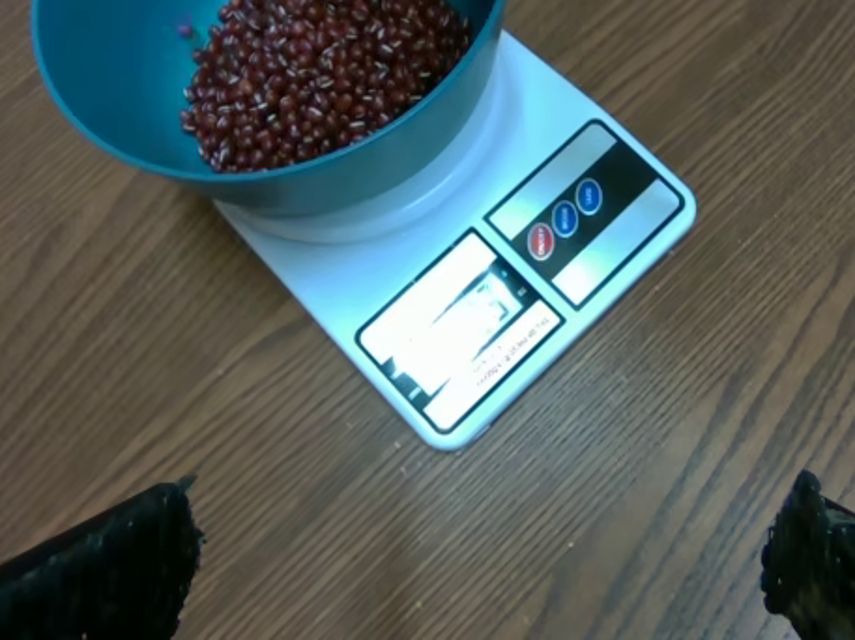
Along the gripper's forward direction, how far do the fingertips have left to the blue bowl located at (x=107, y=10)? 182 millimeters
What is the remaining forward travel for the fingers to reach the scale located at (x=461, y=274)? 160 millimeters
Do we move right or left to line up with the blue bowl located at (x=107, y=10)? left
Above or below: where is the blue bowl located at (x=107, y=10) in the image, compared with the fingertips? above
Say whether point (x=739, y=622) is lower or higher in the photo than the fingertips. lower
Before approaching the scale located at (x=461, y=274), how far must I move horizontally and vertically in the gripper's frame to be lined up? 13 millimeters to the left, then 27 millimeters down
